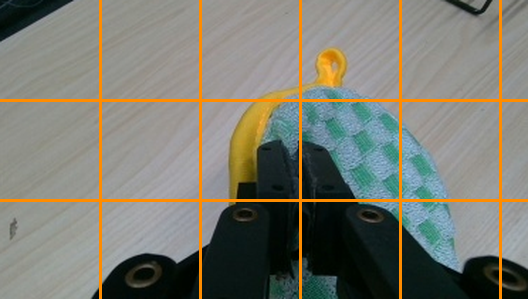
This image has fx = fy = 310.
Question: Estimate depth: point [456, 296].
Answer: 50 mm

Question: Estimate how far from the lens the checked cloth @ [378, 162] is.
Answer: 144 mm

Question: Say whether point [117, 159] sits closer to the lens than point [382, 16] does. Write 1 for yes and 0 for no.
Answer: 1

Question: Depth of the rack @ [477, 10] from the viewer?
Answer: 280 mm

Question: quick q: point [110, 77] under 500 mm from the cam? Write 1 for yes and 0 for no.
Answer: 1

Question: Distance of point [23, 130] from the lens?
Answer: 272 mm

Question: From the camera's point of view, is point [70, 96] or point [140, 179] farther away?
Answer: Point [70, 96]

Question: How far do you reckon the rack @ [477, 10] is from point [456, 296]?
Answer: 320 mm

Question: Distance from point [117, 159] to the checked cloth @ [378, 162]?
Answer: 202 mm

